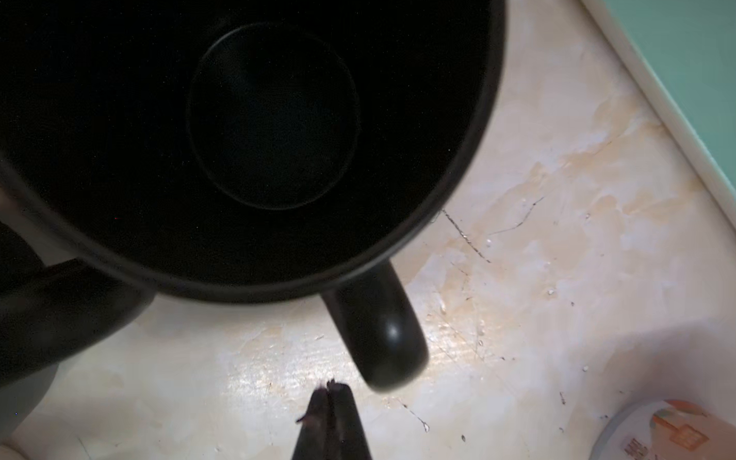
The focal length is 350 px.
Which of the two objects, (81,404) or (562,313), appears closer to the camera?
(81,404)

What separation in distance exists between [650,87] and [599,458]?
6.32 inches

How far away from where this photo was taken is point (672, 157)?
174mm

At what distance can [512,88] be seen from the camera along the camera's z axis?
156mm

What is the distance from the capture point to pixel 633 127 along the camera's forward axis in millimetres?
168

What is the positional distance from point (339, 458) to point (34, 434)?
151mm

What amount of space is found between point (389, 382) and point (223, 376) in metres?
0.100

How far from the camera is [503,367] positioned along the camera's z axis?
0.559ft

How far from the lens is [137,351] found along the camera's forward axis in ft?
0.449

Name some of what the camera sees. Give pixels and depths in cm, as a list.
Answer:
- handle [385, 331]: 7.0 cm

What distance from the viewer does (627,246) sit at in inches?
6.90

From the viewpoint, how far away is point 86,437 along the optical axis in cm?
13.7

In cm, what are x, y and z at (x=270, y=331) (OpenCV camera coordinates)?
(-4.3, 4.1, 14.7)

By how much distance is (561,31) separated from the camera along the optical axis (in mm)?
157

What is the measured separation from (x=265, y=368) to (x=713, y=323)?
213mm

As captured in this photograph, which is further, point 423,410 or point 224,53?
point 423,410

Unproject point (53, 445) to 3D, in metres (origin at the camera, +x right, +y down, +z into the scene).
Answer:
(-0.132, 0.085, 0.134)
